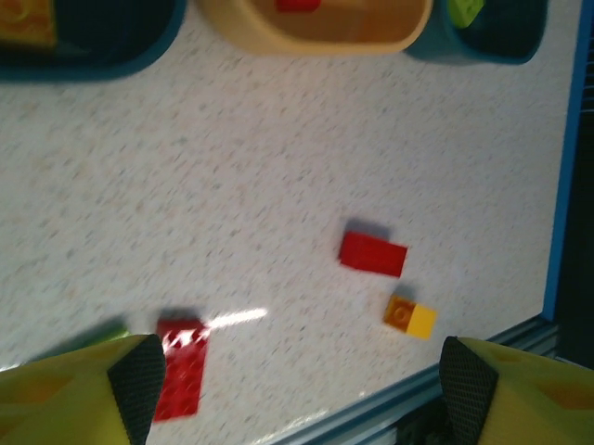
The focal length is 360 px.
The forward distance from the fingertips along the gripper's pointing direction to the red lego at 364,252 is 200 millimetres.
I need to move sideways to line up with the red lego at 364,252, and the move is 53 millimetres to the right.
